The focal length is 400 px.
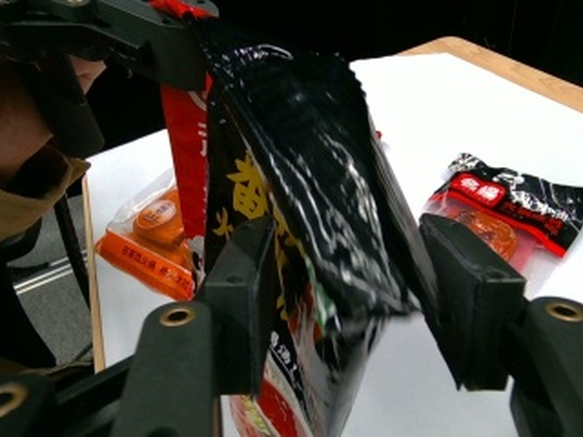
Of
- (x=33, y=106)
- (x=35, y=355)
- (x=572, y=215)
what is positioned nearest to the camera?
(x=33, y=106)

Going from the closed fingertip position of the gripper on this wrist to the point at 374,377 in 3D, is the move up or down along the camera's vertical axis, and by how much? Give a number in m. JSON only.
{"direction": "down", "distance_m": 0.096}

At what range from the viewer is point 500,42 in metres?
1.36

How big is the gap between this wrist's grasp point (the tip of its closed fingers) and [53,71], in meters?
0.14

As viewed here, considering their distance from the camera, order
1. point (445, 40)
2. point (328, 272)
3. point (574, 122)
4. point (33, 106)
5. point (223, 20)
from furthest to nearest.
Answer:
point (445, 40)
point (574, 122)
point (33, 106)
point (223, 20)
point (328, 272)

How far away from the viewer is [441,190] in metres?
0.34

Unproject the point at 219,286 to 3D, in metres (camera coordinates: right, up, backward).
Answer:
(-0.012, -0.012, -0.068)

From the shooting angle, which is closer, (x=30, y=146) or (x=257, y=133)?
(x=257, y=133)

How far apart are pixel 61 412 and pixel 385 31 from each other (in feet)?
4.97

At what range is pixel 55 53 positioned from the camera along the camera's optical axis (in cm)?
15.2

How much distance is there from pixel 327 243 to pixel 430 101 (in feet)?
1.43

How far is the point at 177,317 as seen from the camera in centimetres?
6.5

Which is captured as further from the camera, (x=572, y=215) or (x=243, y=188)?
(x=572, y=215)

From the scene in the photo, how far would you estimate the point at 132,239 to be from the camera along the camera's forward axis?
0.37 meters

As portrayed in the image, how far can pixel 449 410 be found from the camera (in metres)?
0.23

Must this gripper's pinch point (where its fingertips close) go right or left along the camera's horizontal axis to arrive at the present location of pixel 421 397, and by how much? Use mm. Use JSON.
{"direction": "right", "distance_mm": 64}

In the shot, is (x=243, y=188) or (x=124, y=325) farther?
(x=124, y=325)

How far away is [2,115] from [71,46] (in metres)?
0.10

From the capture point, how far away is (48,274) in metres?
1.35

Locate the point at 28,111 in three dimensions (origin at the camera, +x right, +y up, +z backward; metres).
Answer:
(-0.140, 0.057, -0.218)

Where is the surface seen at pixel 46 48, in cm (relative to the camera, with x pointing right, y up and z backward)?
(-8.7, 6.0, -14.5)

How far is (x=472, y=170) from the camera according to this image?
35.1 cm

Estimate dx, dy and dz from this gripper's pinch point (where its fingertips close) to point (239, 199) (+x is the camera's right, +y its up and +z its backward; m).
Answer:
(-0.033, 0.013, -0.023)

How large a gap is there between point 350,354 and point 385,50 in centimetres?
150.5

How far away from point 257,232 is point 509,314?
0.174 ft

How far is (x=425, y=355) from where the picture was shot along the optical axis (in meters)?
0.25

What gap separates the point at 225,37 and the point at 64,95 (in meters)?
0.10
